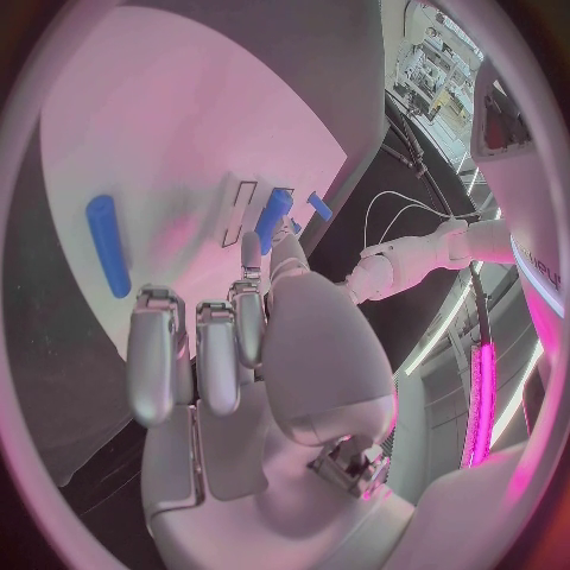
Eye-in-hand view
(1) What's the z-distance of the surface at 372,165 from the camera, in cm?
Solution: The depth is 56.7 cm.
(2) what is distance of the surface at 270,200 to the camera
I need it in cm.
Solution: 14.0 cm or so.
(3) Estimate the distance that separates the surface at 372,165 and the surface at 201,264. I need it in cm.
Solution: Somewhere around 76.0 cm.
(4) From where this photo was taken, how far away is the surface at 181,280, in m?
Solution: I'd say 0.138 m.
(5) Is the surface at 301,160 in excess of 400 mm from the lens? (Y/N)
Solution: N
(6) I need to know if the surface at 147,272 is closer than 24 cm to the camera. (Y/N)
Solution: Y
